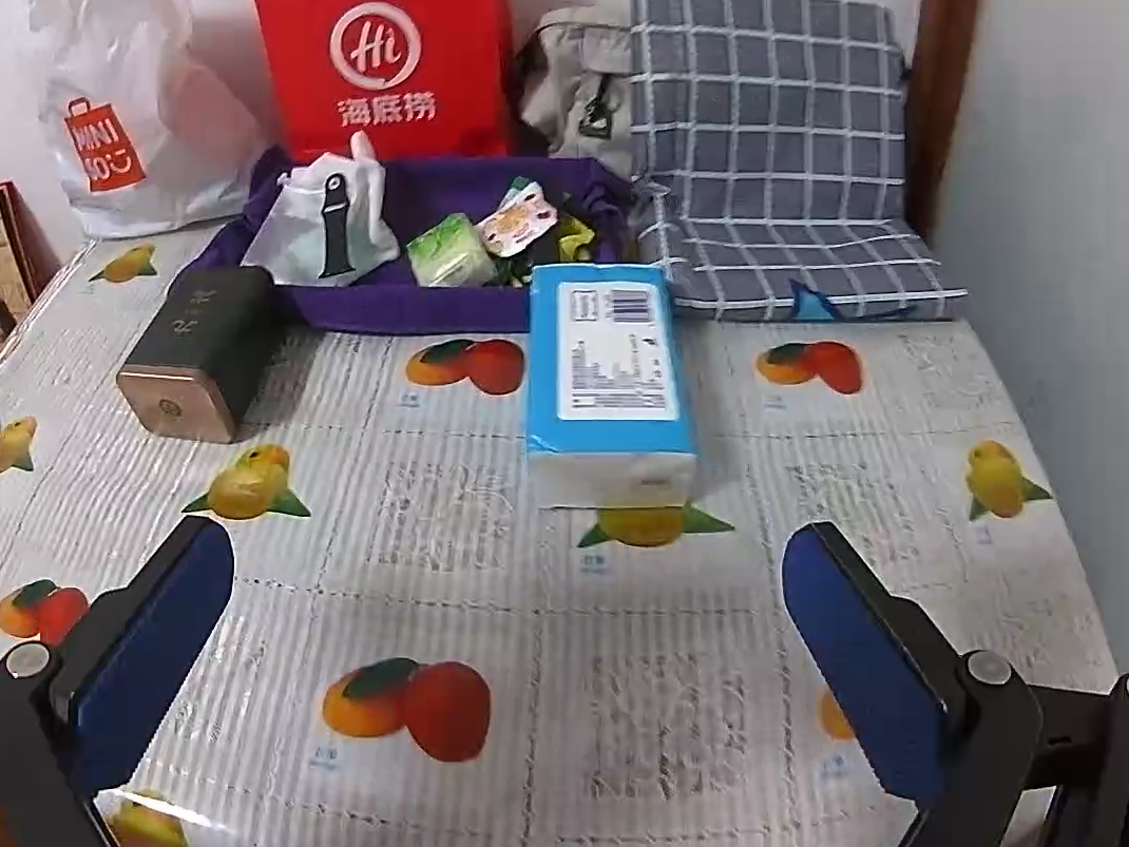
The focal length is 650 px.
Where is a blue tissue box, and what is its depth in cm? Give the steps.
Position in the image: (610, 437)
Edge pixels: (528, 386), (684, 386)
Size in pixels = 684 - 528 = 156 px
Actual size: about 8.7 cm
Distance = focal length * actual size / size in pixels = 650 * 8.7 / 156 = 36.2 cm
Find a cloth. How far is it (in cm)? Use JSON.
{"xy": [768, 108], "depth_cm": 51.2}
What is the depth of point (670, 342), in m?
0.38
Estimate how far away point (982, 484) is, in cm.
33.7
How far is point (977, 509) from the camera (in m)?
0.32
